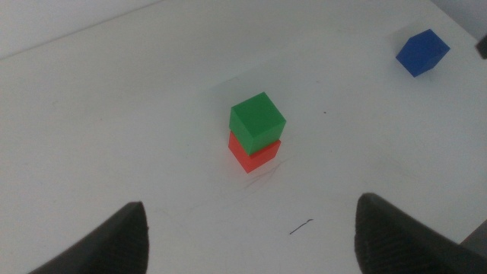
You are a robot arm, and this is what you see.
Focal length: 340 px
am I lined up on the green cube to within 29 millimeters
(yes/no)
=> No
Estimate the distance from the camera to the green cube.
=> 409 millimeters
